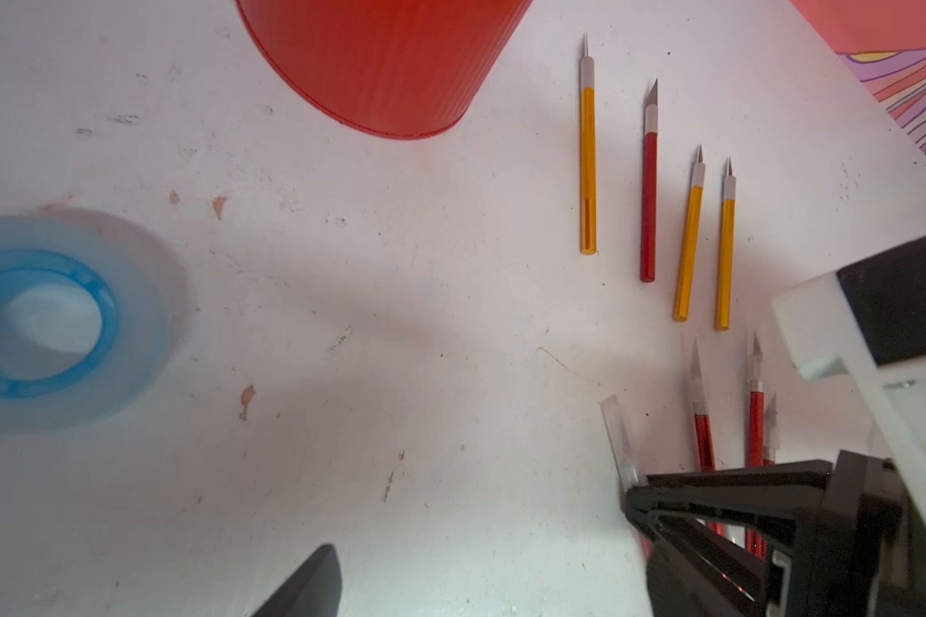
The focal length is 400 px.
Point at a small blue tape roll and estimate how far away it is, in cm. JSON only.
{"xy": [31, 256], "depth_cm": 10.0}
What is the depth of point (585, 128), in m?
0.226
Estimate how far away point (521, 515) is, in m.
0.172
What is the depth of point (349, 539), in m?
0.139
